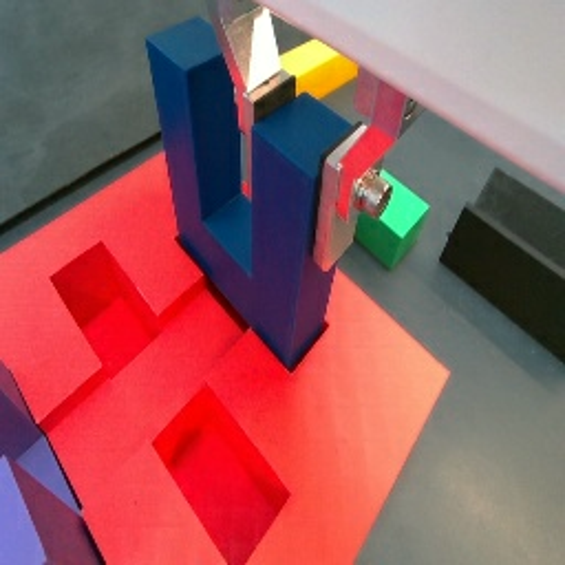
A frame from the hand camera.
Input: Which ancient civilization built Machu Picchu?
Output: The Inca
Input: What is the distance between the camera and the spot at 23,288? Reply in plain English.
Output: Approximately 20 centimeters.
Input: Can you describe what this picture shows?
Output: A gripper holds a dark blue U-shaped block at a slot in a red board, with yellow, green, black and purple blocks nearby on a grey surface.
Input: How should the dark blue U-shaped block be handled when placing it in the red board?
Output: Keep it upright and lower it gently
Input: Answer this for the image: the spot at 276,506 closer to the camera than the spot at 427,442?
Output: Yes.
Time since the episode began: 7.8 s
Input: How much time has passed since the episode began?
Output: 7.8 s
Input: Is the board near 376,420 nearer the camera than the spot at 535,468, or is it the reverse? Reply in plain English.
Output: the board near 376,420
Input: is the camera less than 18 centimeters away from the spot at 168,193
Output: No.
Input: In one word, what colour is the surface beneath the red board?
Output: Grey
